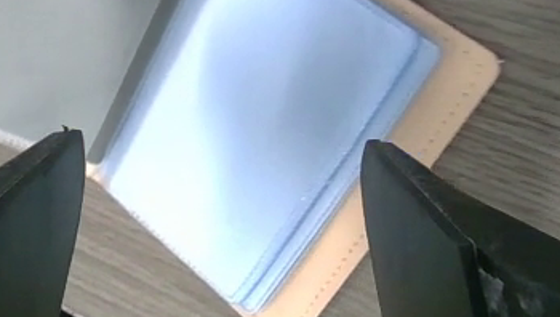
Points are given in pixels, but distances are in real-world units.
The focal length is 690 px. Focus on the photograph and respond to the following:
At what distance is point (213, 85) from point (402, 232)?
0.092 m

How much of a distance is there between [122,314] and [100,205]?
39 mm

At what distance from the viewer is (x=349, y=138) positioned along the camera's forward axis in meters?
0.186

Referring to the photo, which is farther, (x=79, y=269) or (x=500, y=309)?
(x=79, y=269)

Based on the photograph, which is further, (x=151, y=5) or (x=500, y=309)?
(x=151, y=5)

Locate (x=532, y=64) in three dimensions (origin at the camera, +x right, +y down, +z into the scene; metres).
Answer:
(0.060, -0.023, 0.168)

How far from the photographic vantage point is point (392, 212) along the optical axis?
0.124 meters

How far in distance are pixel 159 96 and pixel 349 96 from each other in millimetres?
58

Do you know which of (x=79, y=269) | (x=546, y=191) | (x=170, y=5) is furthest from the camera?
(x=79, y=269)

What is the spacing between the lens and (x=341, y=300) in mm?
205

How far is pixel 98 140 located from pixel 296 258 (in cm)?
7.1

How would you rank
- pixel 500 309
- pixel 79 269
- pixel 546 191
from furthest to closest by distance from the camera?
pixel 79 269, pixel 546 191, pixel 500 309

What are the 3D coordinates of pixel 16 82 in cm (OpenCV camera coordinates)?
(-7.8, -2.2, 19.8)

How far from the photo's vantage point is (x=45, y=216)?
0.397ft

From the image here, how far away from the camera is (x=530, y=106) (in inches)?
6.71

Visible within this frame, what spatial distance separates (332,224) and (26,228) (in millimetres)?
104

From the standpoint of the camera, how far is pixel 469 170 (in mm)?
181

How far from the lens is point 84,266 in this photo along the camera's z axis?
0.799ft

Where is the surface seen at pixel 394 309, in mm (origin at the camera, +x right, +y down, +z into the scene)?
(19, 26, 125)

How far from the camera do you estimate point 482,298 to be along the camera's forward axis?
0.271ft

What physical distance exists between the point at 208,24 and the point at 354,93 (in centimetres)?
4.5

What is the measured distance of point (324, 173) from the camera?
0.628 ft
